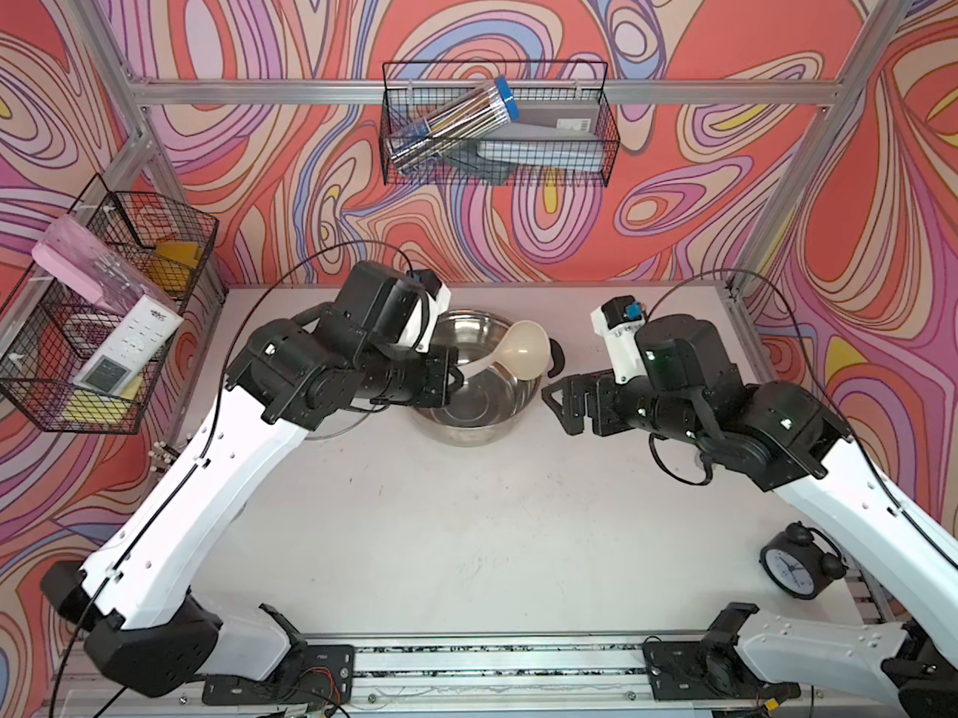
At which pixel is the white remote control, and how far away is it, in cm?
(136, 333), 69.2 cm
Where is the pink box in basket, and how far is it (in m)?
(90, 261), 0.729 m
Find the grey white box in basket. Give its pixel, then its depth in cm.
(565, 133), 90.1 cm
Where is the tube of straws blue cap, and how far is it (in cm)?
(489, 108), 78.9 cm
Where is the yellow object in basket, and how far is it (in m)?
(173, 262), 0.793 m
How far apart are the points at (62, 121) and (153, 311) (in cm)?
34.0
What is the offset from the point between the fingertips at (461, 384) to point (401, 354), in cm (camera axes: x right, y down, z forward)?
-6.1, -4.0, -11.9
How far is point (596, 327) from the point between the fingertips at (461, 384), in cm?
17.1
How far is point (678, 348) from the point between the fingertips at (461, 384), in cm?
26.4
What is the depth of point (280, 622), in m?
0.66
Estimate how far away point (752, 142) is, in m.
1.01
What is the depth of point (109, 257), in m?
0.74
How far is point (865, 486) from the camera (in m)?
0.42
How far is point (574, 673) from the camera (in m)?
0.76
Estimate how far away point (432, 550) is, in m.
0.86
